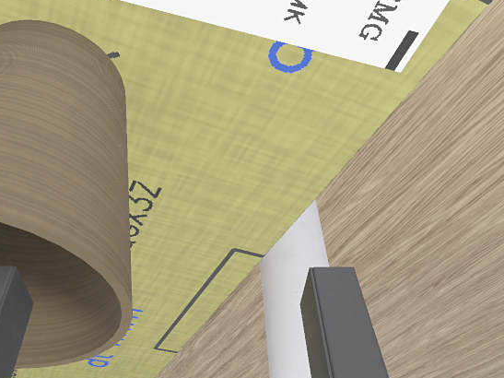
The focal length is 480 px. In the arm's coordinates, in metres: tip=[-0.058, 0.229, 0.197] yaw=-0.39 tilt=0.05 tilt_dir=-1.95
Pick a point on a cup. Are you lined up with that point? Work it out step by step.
Cup: at (34, 173)
Spot straight below the gripper: (182, 48)
Error right in the picture ≈ -0.032 m
Error up in the picture ≈ 0.016 m, after correcting for the viewing angle (in raw pixels, the point is below the landing spot)
Picture right, in the arm's axes = (cos(yaw), sin(yaw)) = (cos(-0.39), sin(-0.39)) = (0.925, -0.380)
Picture up, in the arm's axes = (-sin(yaw), cos(yaw)) = (0.380, 0.925)
Move = error right × picture right + error up × picture up = -0.032 × (0.925, -0.380) + 0.016 × (0.380, 0.925) = (-0.024, 0.027) m
Goal = tip + move = (-0.058, 0.229) + (-0.024, 0.027) = (-0.082, 0.256) m
Distance to move = √((-0.024)² + 0.027²) = 0.036 m
Lined up (within 0.02 m)? 0.036 ≥ 0.02, so no
